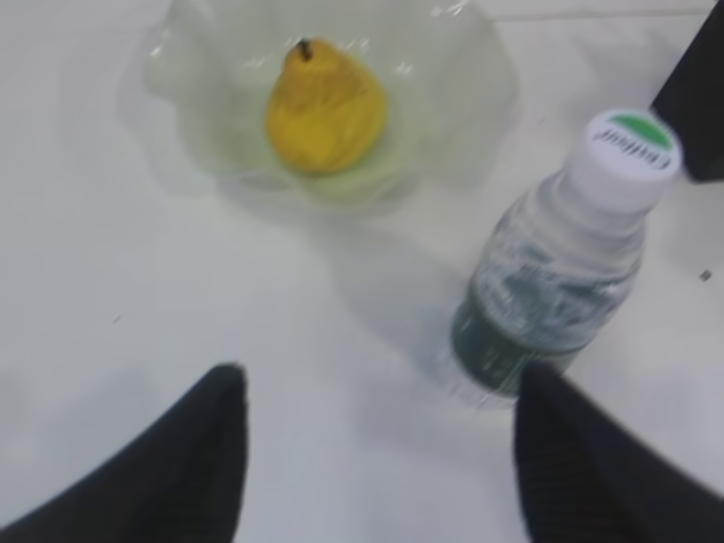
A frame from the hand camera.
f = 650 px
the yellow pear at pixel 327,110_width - 6.9 centimeters
